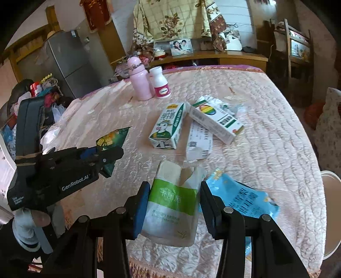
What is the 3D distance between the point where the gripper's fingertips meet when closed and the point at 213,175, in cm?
7.8

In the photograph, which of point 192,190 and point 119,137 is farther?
point 119,137

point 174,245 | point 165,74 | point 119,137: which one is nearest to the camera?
point 174,245

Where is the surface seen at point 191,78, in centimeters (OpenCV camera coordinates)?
(8.3, -31.3, 49.7)

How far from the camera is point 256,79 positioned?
0.396m

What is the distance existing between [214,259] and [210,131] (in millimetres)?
212

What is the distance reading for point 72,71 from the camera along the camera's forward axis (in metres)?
1.113

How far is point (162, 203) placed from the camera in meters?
0.102

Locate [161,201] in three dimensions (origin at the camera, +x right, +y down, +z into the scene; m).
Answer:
(-0.009, 0.041, 0.103)

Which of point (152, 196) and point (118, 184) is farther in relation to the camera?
point (118, 184)

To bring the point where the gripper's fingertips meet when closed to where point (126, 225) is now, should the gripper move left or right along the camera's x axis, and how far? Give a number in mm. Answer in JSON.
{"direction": "left", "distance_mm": 29}

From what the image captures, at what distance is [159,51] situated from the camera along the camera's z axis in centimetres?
121.3

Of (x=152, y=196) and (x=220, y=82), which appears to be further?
(x=220, y=82)

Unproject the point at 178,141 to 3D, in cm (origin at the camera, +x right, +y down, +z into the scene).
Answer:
(1.3, -2.1, 27.2)

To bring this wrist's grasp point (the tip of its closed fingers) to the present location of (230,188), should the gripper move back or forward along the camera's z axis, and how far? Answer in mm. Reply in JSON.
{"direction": "forward", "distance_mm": 35}

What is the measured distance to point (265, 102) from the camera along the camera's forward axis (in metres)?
0.290

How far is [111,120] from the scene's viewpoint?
41.2 cm

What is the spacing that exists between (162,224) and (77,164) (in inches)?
4.01

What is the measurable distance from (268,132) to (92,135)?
0.512m

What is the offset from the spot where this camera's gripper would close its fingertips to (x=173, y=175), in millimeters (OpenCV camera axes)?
(0, -14, -9)

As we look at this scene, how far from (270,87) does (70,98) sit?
1982 mm

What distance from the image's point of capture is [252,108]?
0.939 ft

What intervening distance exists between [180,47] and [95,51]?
1.378 m

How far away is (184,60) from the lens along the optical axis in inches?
47.36

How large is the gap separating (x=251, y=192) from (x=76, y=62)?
6.951 ft

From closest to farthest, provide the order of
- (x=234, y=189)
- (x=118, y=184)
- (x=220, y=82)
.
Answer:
(x=234, y=189), (x=118, y=184), (x=220, y=82)

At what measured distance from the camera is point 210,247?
0.437 ft
